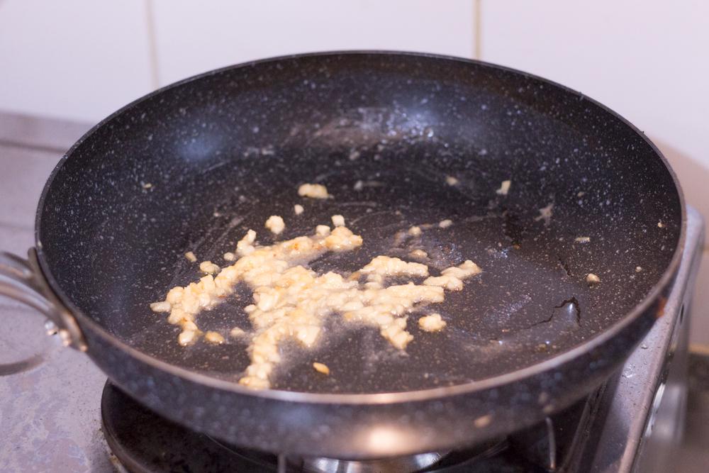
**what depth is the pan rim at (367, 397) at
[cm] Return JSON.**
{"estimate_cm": 50.3}

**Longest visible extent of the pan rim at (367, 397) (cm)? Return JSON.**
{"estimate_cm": 27.5}

